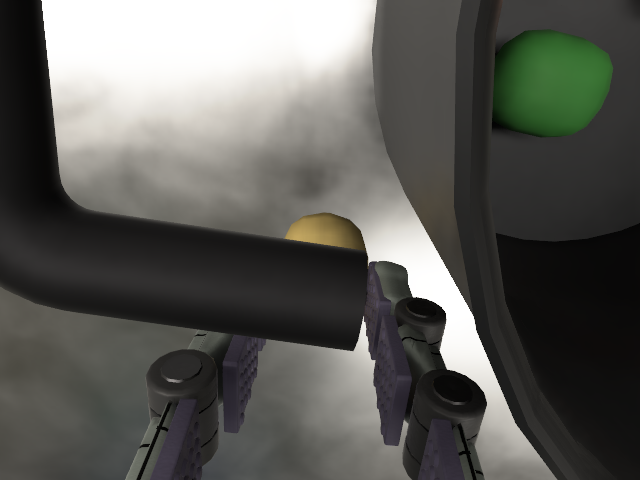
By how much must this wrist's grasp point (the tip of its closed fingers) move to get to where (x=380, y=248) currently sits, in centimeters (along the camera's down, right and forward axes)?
(-1.9, 3.1, 7.9)

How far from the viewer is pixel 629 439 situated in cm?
9.3

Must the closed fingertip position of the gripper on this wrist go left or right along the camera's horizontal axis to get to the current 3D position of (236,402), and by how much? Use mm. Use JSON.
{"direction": "left", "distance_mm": 20}

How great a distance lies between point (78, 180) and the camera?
0.207 metres

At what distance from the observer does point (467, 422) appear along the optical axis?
0.282 ft

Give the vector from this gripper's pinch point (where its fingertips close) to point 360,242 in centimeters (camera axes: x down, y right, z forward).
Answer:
(-2.2, 1.4, 1.0)

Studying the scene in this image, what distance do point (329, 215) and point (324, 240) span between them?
14mm

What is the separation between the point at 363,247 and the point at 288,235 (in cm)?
2.7

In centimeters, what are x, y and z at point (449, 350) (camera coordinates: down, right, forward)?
(6.3, 7.4, 24.1)

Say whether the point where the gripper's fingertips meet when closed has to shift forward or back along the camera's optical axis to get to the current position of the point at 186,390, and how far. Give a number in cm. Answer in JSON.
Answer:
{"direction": "back", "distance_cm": 5.2}

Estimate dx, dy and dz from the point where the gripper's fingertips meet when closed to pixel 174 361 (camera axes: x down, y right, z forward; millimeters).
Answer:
(3, -32, -45)

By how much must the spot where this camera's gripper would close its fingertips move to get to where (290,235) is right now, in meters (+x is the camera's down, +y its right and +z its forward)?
(-0.025, -0.010, 0.010)

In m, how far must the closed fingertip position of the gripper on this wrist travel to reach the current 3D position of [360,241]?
0.029

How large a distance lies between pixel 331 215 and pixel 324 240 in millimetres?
14

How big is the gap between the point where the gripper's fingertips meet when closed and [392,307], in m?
0.025

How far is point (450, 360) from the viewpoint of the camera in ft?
0.801

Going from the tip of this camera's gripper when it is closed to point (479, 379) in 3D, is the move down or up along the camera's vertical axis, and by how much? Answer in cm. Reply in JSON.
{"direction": "down", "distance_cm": 5.9}

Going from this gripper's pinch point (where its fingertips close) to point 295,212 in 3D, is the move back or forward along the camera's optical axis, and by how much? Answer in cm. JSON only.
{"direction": "forward", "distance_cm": 7.2}

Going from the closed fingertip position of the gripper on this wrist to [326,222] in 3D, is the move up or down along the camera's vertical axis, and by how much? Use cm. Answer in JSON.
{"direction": "up", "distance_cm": 2.9}

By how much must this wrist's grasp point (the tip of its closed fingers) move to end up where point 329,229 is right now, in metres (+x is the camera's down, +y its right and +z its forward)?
(-0.027, 0.003, 0.006)
